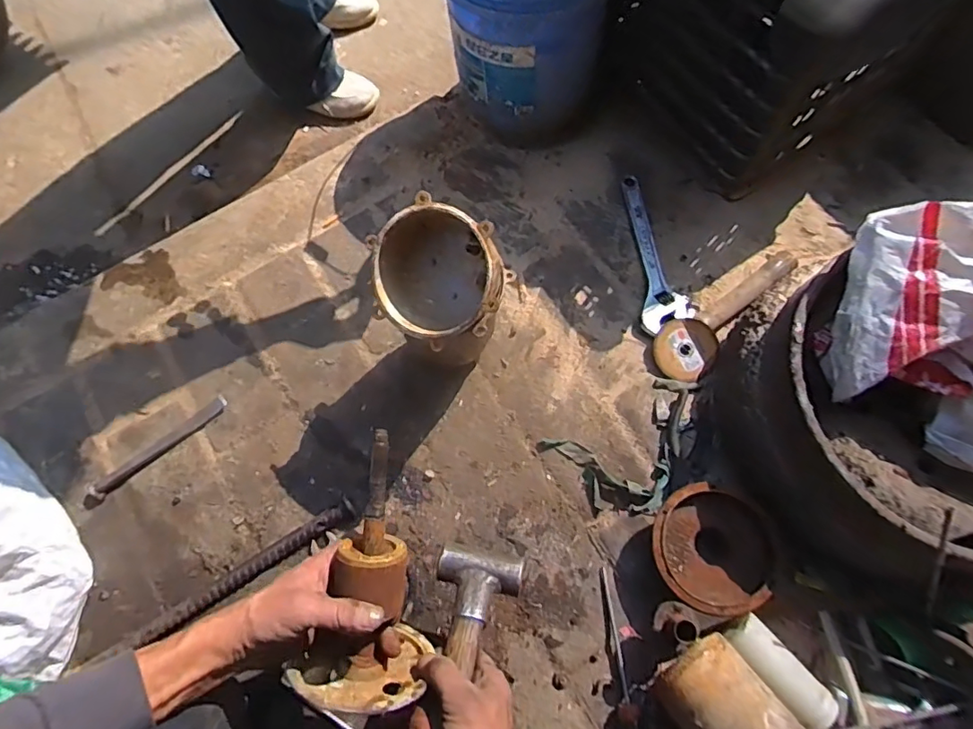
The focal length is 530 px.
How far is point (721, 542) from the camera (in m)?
0.615
